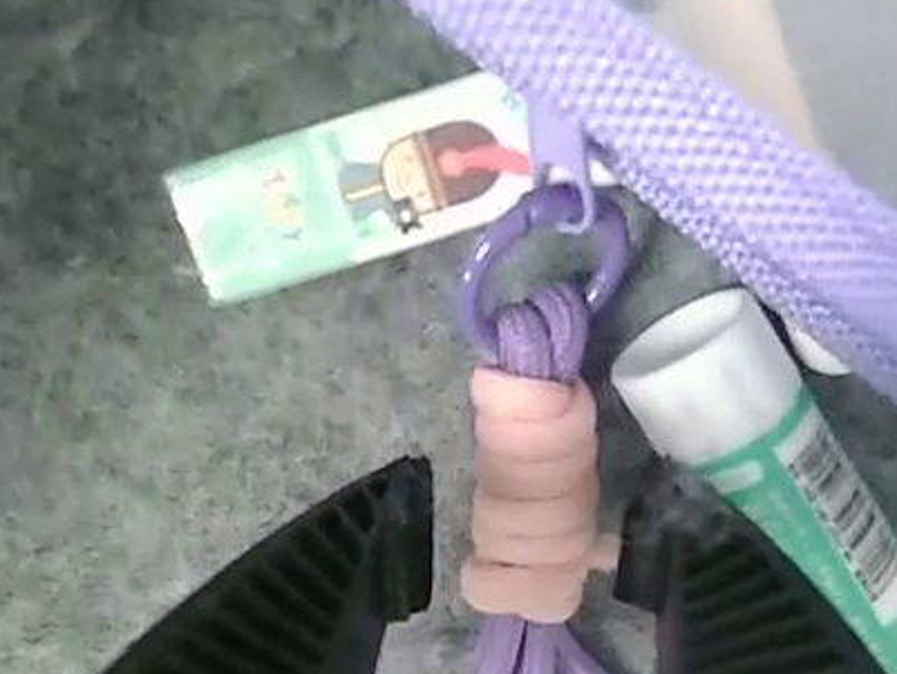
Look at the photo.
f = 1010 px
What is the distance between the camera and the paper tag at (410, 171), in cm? Relative to the camera, the paper tag at (410, 171) sits at a depth of 11.3 centimeters.
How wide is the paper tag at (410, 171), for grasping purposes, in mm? From the image, the width of the paper tag at (410, 171) is estimated at 16 millimeters.
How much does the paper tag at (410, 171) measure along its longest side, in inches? The maximum extent of the paper tag at (410, 171) is roughly 1.6 inches.
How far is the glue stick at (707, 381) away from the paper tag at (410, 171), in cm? In the real scene, the glue stick at (707, 381) and the paper tag at (410, 171) are separated by 4.2 centimeters, point to point.
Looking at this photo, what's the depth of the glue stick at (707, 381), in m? The estimated depth of the glue stick at (707, 381) from the camera is 0.116 meters.
